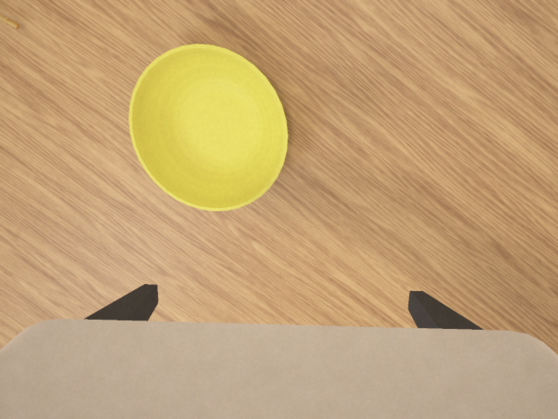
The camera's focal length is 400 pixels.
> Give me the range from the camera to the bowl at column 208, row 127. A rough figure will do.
375 millimetres
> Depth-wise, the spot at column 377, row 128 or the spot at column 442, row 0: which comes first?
the spot at column 442, row 0
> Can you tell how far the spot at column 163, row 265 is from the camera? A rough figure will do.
455 millimetres
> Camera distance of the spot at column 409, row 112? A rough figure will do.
339 millimetres
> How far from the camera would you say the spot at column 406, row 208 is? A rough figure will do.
372 millimetres
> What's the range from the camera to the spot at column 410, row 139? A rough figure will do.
347 millimetres
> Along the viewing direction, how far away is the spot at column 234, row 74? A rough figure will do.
343 millimetres
